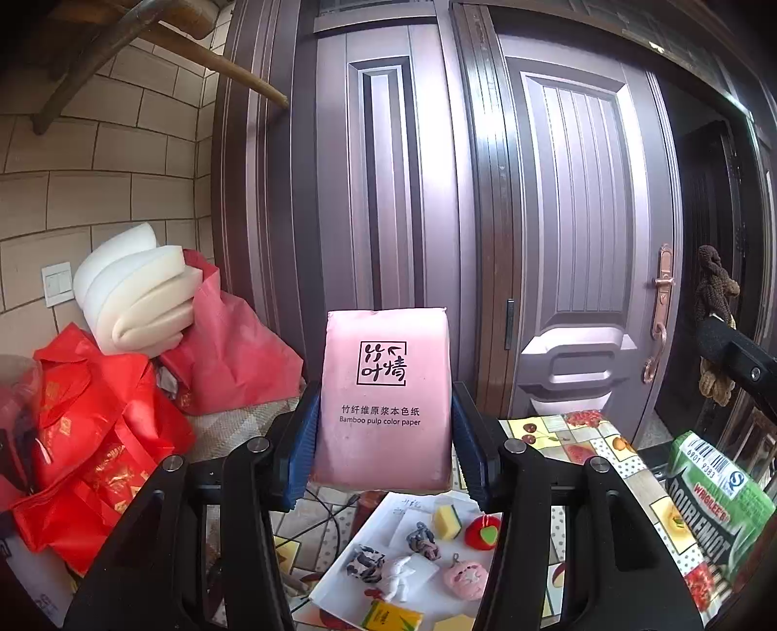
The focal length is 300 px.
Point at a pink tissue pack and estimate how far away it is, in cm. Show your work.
Location: (386, 389)
Endpoints: (321, 398), (450, 401)
Apparent span = √((450 − 321)² + (401 − 398)²) = 129 px
Real span ≈ 4.6 cm
Distance from the camera = focal length × real span / apparent span = 300 × 4.6 / 129 = 10.7 cm
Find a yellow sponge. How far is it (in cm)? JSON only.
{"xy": [447, 522], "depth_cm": 40.8}
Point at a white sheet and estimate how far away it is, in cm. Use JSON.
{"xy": [384, 539], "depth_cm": 41.6}
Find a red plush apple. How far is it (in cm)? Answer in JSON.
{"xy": [483, 532], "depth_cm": 36.9}
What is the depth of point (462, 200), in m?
0.81
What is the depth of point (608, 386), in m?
0.91
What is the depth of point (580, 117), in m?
0.68
